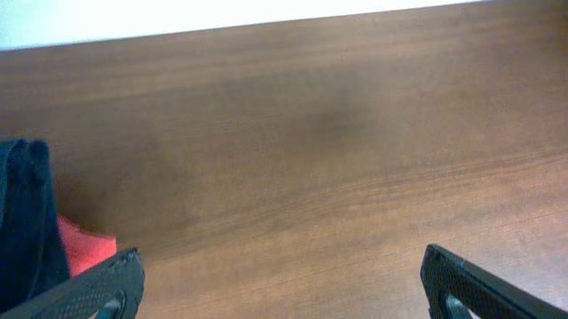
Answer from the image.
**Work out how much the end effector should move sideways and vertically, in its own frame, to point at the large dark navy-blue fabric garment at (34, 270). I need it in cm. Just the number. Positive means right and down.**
(-19.7, 10.5)

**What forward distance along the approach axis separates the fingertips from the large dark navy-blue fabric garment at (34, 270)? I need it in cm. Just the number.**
9.2

